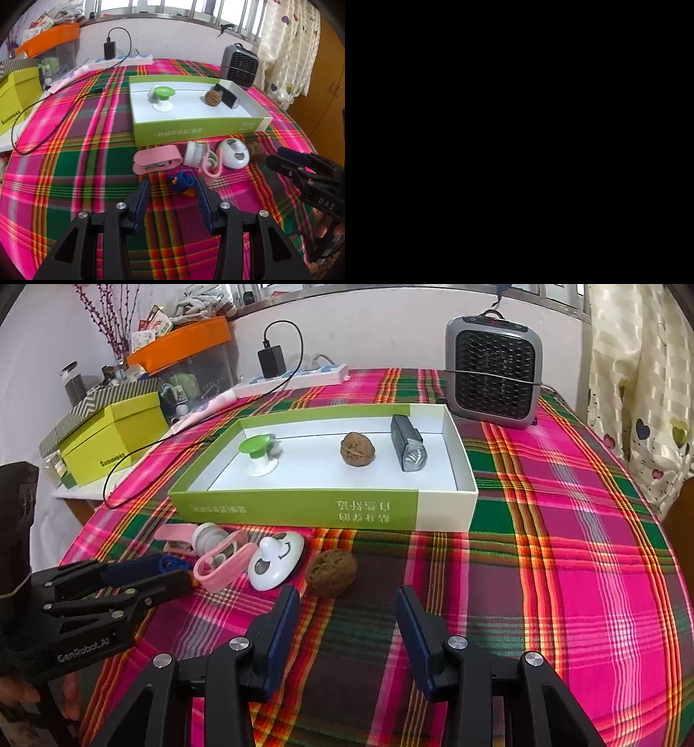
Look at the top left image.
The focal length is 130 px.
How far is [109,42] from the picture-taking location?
0.300m

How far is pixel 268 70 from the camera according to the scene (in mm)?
537

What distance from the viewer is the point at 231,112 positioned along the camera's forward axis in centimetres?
23.6

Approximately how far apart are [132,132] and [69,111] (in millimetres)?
144

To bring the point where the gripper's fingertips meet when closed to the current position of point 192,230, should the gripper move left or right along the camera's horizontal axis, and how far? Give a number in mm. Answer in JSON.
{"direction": "right", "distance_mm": 18}

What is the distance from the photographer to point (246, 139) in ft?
0.616

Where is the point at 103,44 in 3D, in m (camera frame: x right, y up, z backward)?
(-0.302, 0.445, -0.391)

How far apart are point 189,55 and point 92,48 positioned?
17.97 inches

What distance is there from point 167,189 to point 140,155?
4.2cm

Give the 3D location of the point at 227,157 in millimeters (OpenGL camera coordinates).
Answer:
(64, -13, -144)

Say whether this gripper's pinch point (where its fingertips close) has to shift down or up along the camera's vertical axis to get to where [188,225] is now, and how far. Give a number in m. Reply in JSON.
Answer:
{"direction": "down", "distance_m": 0.036}

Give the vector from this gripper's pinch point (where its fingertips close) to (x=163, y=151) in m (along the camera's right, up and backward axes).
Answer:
(-0.008, 0.030, 0.003)

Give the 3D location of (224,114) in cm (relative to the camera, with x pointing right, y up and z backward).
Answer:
(9.5, 5.8, -22.6)

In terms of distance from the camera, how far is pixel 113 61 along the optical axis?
1.108ft

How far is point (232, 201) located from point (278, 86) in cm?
83.2

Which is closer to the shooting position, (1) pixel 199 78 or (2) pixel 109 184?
(2) pixel 109 184

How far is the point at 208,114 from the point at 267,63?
70.4 centimetres

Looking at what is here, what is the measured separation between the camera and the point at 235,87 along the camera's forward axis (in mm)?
267

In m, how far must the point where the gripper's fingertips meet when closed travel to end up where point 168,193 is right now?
0.014

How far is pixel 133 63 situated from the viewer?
36.5 cm

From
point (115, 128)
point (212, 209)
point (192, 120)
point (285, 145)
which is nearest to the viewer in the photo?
point (212, 209)

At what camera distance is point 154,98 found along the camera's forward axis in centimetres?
22.4

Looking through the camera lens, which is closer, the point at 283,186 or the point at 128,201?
the point at 128,201

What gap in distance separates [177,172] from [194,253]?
85 mm

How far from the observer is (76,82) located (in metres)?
0.263

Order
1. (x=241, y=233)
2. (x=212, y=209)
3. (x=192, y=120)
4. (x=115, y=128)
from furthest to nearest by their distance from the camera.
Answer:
1. (x=115, y=128)
2. (x=192, y=120)
3. (x=212, y=209)
4. (x=241, y=233)

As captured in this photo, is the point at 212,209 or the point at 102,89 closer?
the point at 212,209
